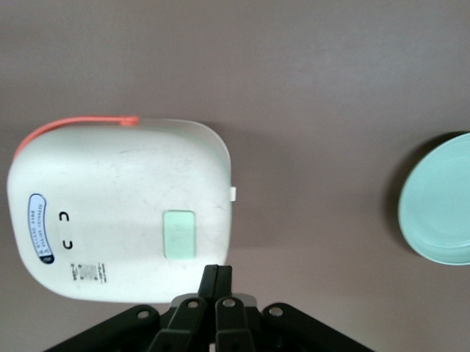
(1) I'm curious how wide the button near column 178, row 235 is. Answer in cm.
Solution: Roughly 2.7 centimetres
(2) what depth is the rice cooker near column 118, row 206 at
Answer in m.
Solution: Roughly 0.226 metres
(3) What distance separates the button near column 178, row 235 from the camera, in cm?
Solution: Roughly 23.5 centimetres
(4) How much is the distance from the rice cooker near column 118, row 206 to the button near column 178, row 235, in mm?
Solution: Roughly 53 millimetres
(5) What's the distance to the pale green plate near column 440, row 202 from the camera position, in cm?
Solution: Roughly 41.0 centimetres
